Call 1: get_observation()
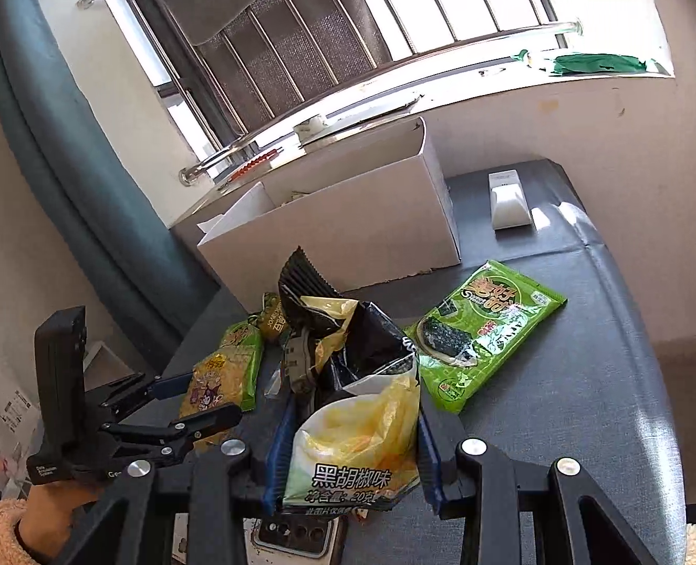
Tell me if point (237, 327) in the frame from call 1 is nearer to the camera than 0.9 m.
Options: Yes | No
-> Yes
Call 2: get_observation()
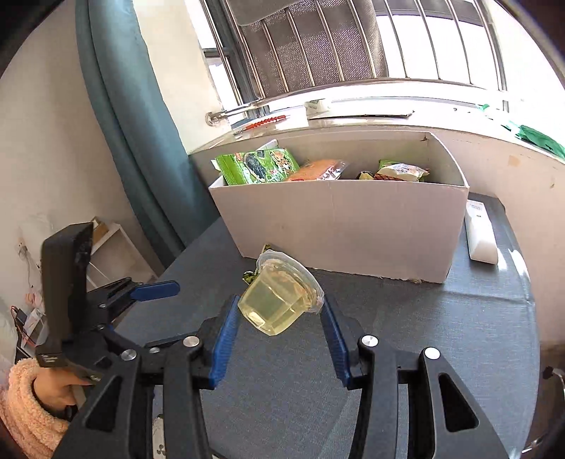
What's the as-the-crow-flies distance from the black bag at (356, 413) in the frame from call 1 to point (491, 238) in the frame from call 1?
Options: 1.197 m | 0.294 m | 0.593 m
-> 0.294 m
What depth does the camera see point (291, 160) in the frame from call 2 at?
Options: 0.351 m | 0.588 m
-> 0.351 m
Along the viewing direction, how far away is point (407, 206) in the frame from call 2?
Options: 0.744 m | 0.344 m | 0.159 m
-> 0.159 m
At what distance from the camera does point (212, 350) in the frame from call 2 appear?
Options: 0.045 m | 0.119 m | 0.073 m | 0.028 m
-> 0.073 m
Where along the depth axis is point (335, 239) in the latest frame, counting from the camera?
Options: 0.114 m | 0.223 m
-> 0.223 m
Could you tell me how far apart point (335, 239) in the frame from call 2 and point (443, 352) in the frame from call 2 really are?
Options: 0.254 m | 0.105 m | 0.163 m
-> 0.163 m
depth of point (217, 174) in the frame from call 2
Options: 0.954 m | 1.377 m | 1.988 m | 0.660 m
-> 0.660 m
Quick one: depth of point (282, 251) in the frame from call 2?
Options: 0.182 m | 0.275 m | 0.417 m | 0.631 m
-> 0.275 m
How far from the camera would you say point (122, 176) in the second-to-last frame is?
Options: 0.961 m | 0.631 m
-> 0.631 m
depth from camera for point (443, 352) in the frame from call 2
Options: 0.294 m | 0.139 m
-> 0.139 m
